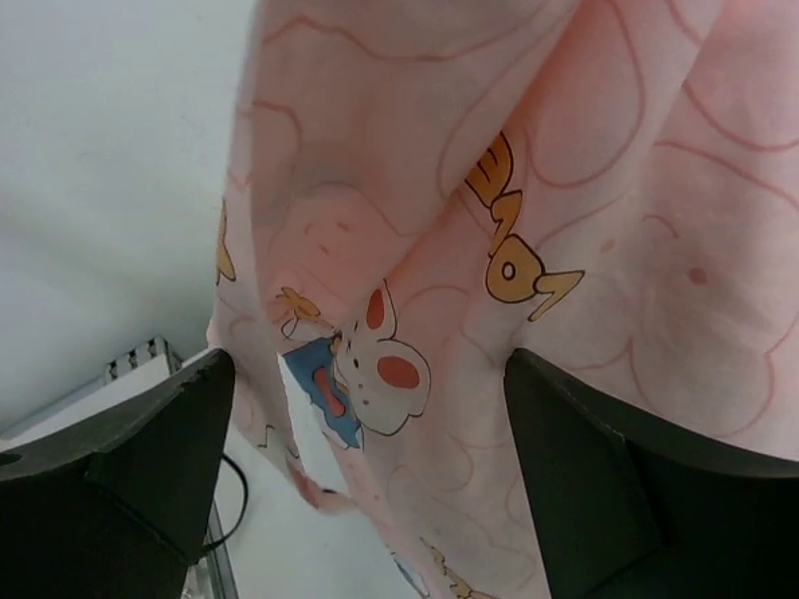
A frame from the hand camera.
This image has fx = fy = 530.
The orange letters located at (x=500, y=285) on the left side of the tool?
Nope
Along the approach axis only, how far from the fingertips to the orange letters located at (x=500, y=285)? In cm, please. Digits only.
0.7
